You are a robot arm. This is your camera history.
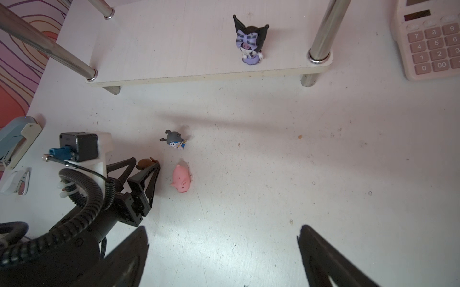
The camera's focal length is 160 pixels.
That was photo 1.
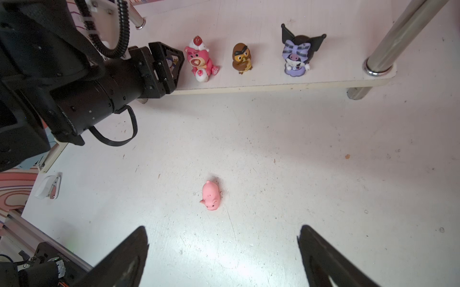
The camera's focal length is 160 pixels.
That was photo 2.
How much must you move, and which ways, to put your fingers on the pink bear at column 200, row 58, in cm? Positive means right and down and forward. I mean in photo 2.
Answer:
-3.8, -8.6, +23.3
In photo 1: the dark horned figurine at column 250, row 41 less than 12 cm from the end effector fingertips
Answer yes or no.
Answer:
No.
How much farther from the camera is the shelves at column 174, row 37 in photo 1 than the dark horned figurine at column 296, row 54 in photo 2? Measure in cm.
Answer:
12.9
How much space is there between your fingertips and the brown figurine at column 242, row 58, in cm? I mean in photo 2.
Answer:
23.5
